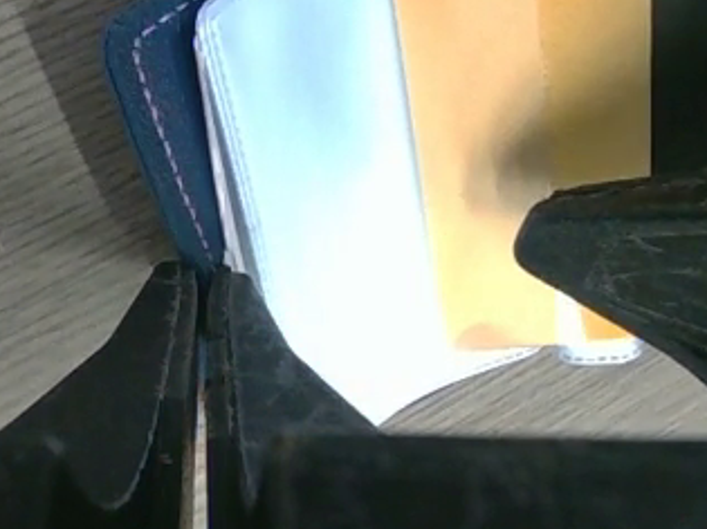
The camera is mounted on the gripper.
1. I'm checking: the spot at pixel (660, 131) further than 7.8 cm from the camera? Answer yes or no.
yes
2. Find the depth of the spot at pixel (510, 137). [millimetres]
Relative to the camera, the spot at pixel (510, 137) sits at a depth of 156 mm.
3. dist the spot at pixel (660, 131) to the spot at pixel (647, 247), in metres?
From the spot at pixel (660, 131) to the spot at pixel (647, 247) it is 0.023 m.
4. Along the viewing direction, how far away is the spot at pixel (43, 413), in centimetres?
From where the picture was taken, the spot at pixel (43, 413) is about 8.6 cm away.
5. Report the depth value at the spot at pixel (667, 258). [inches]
In camera coordinates, the spot at pixel (667, 258) has a depth of 5.5 in.
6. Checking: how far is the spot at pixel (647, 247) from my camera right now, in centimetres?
In this image, the depth of the spot at pixel (647, 247) is roughly 14.1 cm.
